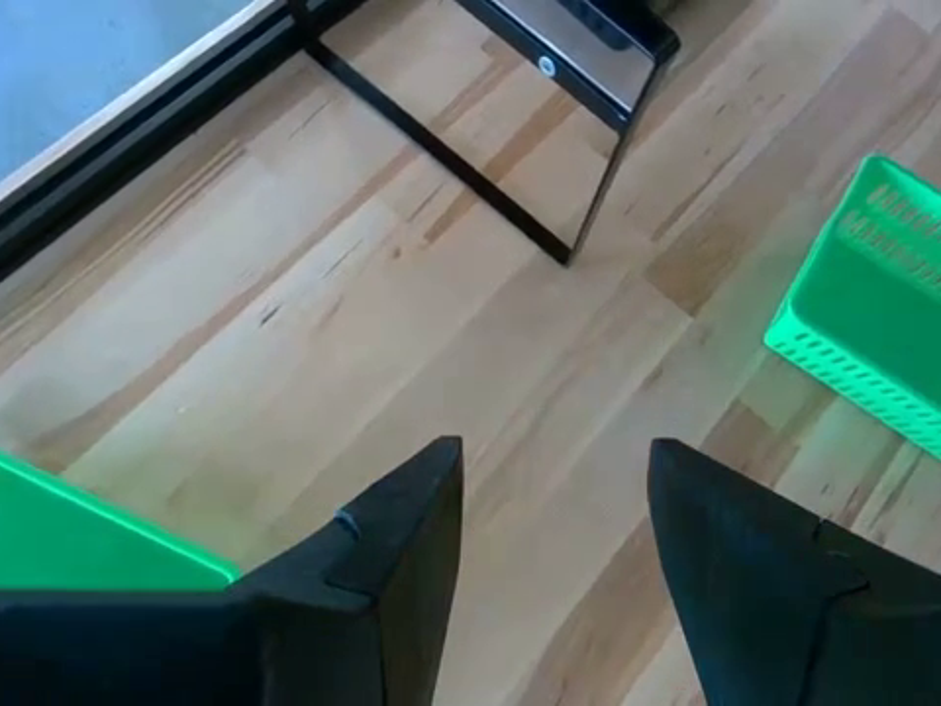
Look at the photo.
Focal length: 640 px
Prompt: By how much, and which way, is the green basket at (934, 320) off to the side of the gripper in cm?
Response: Right 23.8 centimeters.

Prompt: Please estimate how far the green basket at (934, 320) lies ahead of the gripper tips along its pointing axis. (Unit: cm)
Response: 26.0 centimeters.

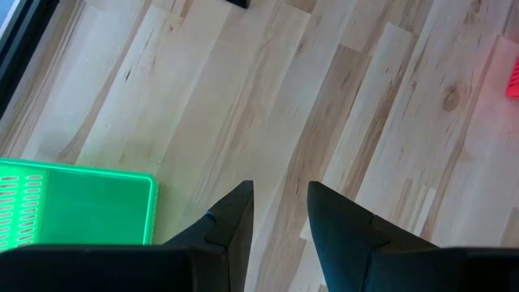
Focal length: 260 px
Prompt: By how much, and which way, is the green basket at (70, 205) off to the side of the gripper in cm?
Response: Left 22.5 centimeters.

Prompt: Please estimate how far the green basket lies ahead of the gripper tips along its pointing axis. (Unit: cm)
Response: 15.5 centimeters.

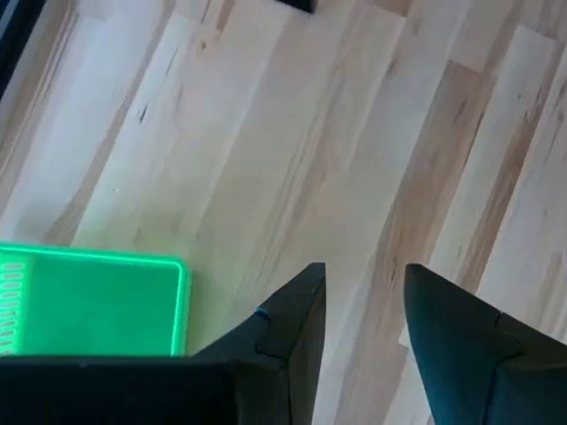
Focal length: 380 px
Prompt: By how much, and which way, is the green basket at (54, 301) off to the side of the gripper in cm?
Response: Left 22.9 centimeters.

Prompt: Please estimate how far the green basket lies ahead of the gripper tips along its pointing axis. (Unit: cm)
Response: 15.6 centimeters.

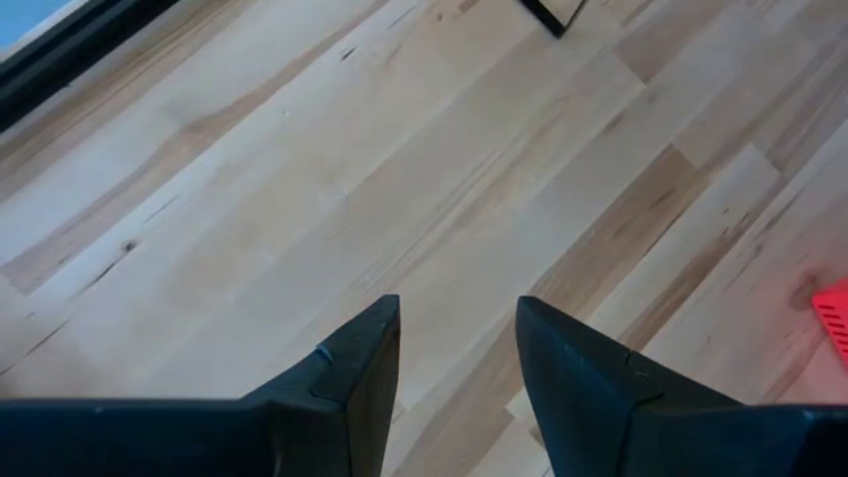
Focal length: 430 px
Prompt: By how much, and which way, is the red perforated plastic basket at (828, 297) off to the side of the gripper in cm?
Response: Right 27.7 centimeters.

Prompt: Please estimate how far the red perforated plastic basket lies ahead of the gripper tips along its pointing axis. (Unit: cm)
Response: 17.7 centimeters.

